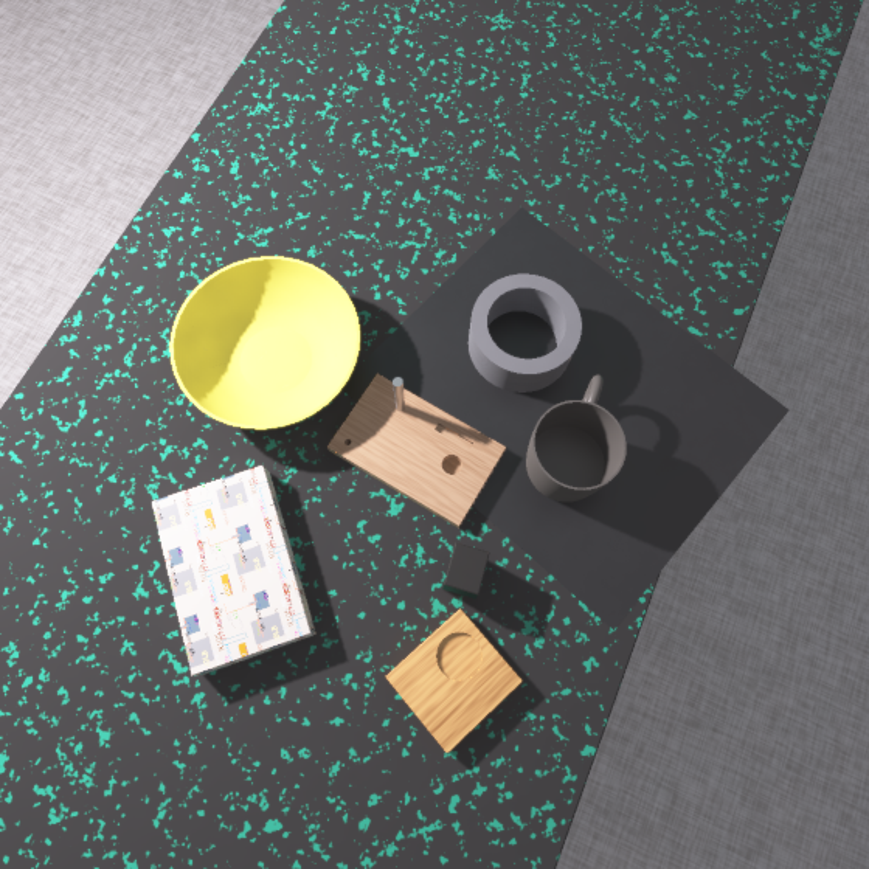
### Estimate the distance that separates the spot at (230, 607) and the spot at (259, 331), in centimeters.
28 centimetres

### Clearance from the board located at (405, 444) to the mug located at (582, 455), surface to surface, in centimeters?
2 centimetres

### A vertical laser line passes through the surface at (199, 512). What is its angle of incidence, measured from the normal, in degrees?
0°

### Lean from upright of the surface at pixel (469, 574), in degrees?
90°

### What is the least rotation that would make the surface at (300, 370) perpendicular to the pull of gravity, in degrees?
0°

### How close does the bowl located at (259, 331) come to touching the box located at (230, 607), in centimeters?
3 centimetres

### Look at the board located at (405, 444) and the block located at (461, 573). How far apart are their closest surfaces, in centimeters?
2 centimetres

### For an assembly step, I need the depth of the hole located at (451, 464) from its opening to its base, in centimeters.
1 centimetre

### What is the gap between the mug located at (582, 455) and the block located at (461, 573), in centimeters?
8 centimetres

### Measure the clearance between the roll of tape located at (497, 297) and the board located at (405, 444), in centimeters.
5 centimetres

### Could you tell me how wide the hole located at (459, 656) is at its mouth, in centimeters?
4 centimetres

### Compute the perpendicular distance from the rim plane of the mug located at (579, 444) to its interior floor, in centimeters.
6 centimetres

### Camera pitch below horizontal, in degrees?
72°

